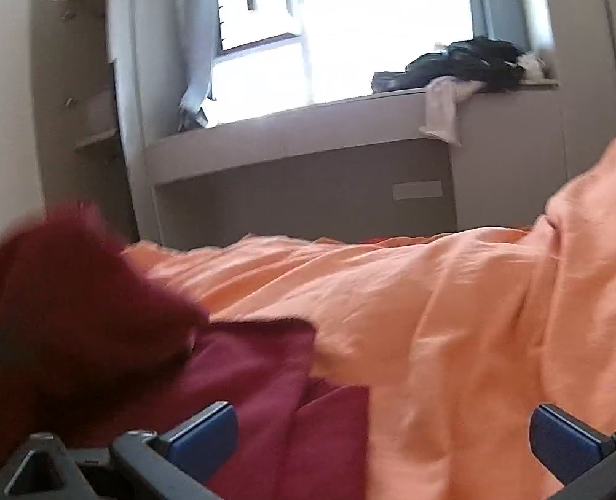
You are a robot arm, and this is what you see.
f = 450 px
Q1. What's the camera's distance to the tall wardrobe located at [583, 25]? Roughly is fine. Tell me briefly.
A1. That's 1.4 meters.

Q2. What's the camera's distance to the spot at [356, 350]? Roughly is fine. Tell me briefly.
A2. That's 0.3 meters.

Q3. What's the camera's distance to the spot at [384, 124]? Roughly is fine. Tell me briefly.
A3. That's 1.7 meters.

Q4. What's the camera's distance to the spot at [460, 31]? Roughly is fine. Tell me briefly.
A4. That's 2.2 meters.

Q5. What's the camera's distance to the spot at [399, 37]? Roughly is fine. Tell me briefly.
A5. That's 2.3 meters.

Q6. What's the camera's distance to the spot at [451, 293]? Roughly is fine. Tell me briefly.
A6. That's 0.4 meters.

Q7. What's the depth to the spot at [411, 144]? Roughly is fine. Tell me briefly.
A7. Close to 2.2 meters.

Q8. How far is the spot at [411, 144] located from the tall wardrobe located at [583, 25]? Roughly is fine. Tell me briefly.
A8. Estimated: 1.0 meters.

